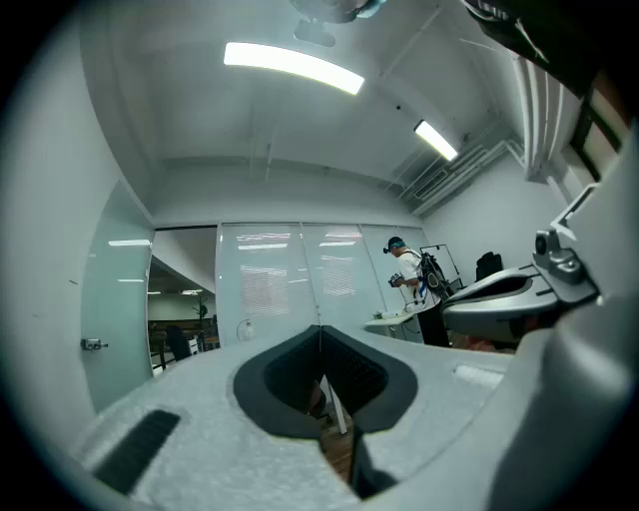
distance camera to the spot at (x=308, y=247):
7 feet
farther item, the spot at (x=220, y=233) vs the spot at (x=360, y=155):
The spot at (x=360, y=155)
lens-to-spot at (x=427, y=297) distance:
5 feet
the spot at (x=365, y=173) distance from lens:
9 feet
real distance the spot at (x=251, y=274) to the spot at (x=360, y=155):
8 feet
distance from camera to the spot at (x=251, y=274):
5 feet
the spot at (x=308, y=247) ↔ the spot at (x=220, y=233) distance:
4 feet
